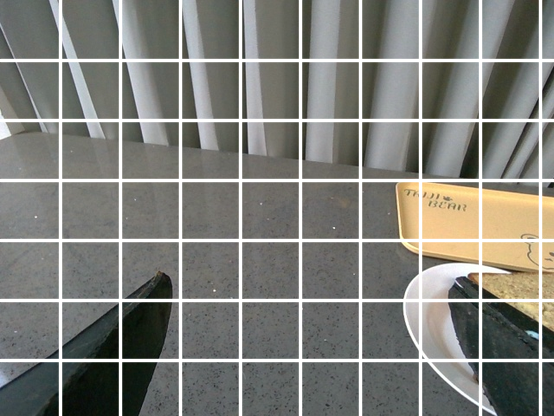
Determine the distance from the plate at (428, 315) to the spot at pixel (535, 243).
~26.8 cm
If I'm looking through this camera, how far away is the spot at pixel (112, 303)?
~40.9 cm
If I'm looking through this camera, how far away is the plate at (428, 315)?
~37.4 cm
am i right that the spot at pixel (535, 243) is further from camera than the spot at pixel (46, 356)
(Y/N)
Y
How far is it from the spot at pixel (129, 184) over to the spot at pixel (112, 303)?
~32.8 cm
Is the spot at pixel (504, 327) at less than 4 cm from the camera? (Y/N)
N
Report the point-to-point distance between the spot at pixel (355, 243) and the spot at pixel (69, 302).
~38.3 cm
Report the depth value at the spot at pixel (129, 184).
~67.7 cm
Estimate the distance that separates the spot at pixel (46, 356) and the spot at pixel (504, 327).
~41.0 cm
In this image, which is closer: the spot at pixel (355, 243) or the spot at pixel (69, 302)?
the spot at pixel (69, 302)
